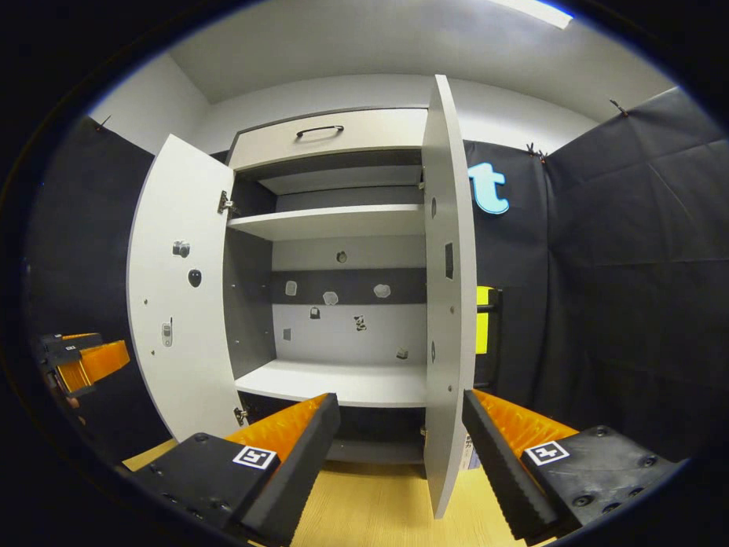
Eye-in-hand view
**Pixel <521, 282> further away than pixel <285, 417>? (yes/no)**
yes

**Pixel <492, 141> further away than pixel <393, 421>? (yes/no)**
yes

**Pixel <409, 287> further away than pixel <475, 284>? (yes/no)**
yes

